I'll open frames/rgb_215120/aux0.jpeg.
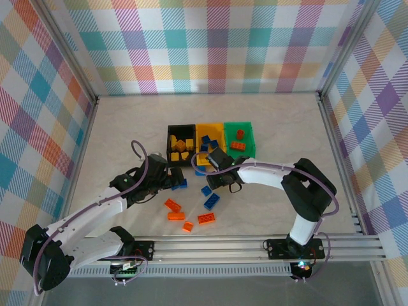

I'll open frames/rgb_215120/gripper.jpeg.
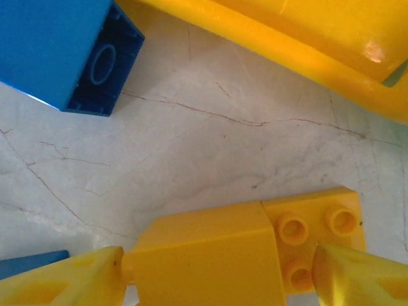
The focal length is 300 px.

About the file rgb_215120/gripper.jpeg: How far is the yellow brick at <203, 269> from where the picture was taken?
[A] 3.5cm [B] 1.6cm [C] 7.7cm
C

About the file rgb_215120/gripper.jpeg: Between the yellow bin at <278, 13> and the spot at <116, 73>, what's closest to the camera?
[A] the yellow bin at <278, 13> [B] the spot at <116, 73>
A

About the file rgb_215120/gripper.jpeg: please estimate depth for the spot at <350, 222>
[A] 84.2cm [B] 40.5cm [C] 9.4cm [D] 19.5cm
C

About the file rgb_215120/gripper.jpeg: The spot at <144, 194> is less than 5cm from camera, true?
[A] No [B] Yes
A

